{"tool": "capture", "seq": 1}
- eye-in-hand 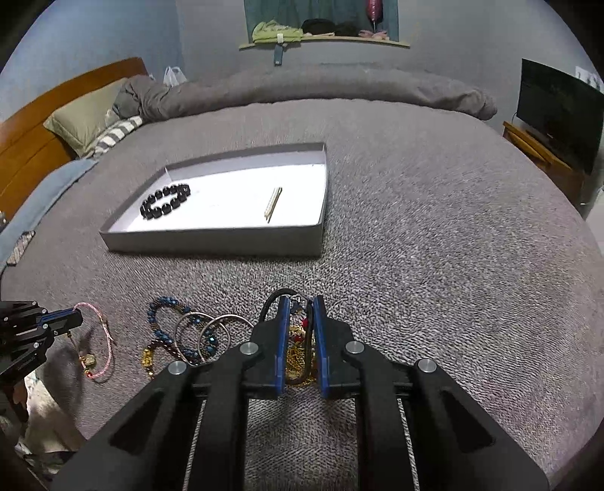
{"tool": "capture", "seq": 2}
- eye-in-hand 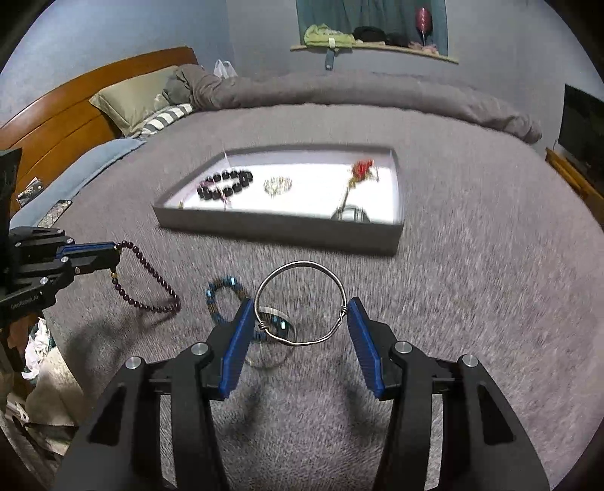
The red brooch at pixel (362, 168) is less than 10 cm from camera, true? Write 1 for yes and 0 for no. 0
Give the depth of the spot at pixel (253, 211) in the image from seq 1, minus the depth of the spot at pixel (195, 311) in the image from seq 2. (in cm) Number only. 8
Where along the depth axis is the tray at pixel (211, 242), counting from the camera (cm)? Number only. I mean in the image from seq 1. 20
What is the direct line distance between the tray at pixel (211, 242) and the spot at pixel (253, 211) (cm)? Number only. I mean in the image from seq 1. 8
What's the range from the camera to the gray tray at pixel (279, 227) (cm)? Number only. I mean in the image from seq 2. 20
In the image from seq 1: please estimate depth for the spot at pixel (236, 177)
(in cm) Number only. 33
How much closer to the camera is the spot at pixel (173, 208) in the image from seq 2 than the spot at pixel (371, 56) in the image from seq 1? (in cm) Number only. 127
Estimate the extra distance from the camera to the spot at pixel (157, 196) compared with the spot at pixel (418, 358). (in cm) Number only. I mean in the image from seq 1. 18
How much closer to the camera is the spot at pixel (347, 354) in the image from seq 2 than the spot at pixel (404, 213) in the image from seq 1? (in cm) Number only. 8
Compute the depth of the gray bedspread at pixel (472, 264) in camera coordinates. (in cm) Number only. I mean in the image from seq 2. 17
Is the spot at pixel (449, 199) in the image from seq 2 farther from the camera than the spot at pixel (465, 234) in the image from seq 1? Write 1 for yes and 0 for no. 1
